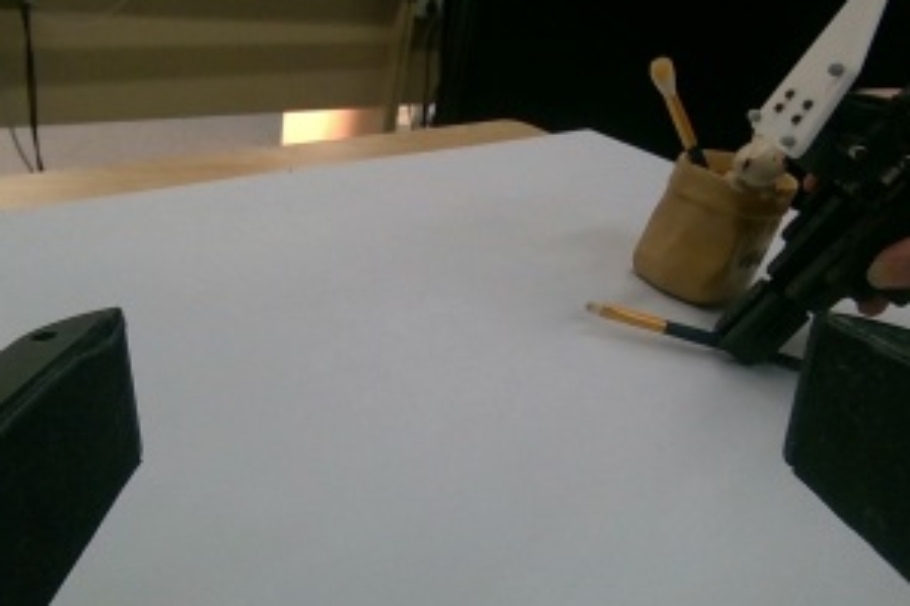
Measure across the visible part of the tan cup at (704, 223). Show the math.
Physical span ≈ 6.9 cm
Opposite edges: (657, 201), (765, 251)
Span in pixels = √((765 − 657)² + (251 − 201)²) = 119 px
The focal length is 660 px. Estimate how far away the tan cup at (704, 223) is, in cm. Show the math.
Depth = focal length × physical span ÷ span in pixels = 660 × 6.9 ÷ 119 = 38.3 cm
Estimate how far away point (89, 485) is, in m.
0.080
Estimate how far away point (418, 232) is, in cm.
43.5
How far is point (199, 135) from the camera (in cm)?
244.3
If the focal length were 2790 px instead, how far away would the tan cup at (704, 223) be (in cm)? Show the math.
Depth = focal length × physical span ÷ span in pixels = 2790 × 6.9 ÷ 119 = 161.8 cm
